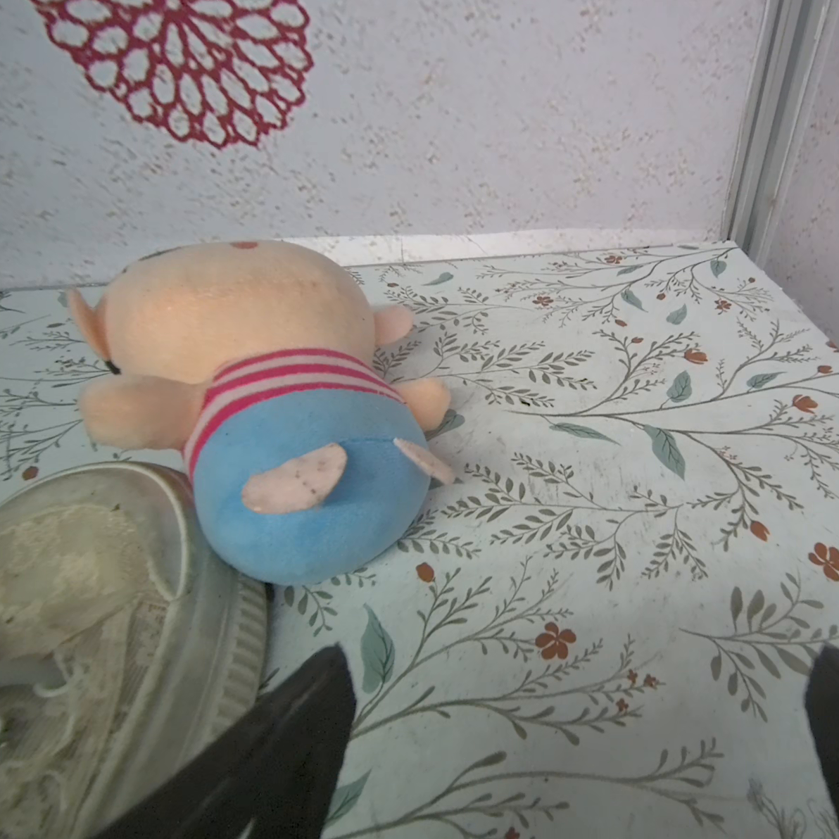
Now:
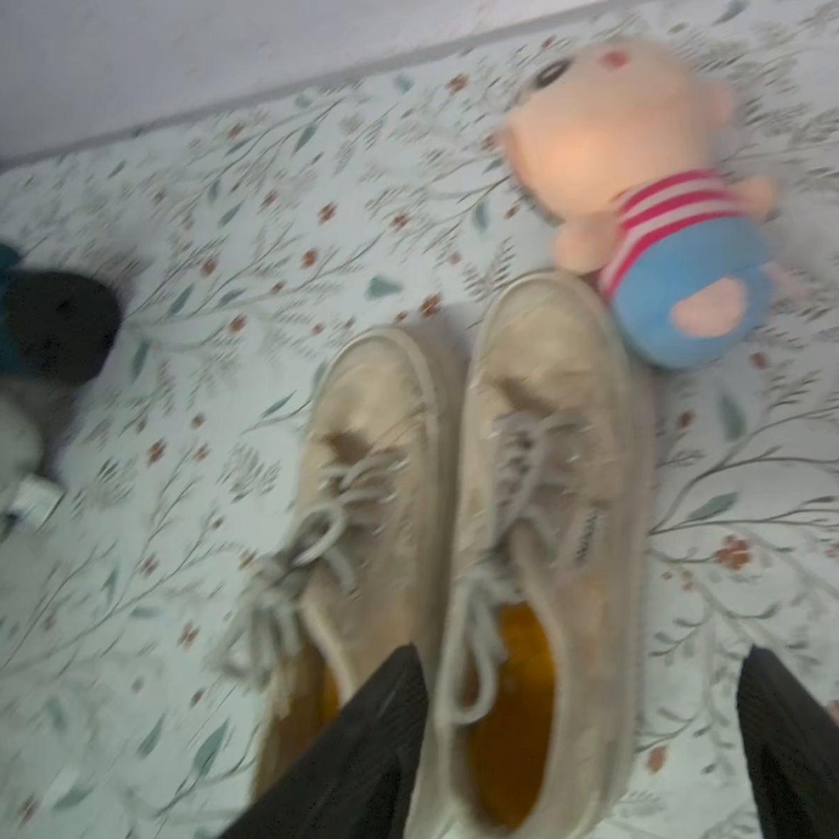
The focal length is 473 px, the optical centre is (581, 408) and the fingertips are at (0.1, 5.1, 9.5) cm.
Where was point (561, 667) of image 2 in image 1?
out of view
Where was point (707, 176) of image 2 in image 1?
[344, 357]
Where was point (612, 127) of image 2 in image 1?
[217, 293]
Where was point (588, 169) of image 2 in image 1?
[181, 334]
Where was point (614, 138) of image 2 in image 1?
[219, 304]
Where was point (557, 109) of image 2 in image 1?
[153, 272]
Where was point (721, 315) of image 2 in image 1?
[310, 485]
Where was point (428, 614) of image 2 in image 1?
out of view
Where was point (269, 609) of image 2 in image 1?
out of view
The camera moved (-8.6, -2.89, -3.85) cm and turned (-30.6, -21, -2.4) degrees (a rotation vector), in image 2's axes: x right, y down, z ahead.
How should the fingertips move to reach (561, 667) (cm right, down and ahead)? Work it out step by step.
Same point in image 1: out of view, so can't triangulate
Estimated depth ~ 17.3 cm
Right of the camera ~ -0.8 cm
Down from the camera ~ 8.8 cm
From the fingertips = (right, down, depth) - fingertips = (-0.8, 8.8, 17.3) - (0.1, 5.1, 9.5) = (-0.9, 3.7, 7.8) cm
Between the fingers? no
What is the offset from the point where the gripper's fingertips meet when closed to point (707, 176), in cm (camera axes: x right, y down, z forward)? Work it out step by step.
Same point in image 1: (344, 357)
Lens distortion: small
Without the rotation = (344, 357) rotated by (30.6, 21, 2.4) degrees = (517, 70)
Shift in x = 517 - 707 = -190 px
Pixels from centre = 517 - 581 = -64 px
Depth = (focal length * move right - pixels from centre * move ahead) / shift = (473 * (-8.6) - (-64) * (-3.85)) / (-190) = (-4067.8 - 246.4) / (-190) = -4314.2 / (-190) = 22.7 cm
Right of the camera ~ 6.0 cm
Down from the camera ~ -10.4 cm
From the fingertips = (right, down, depth) - fingertips = (6.0, -10.4, 22.7) - (0.1, 5.1, 9.5) = (5.9, -15.5, 13.2) cm
Between the fingers? no
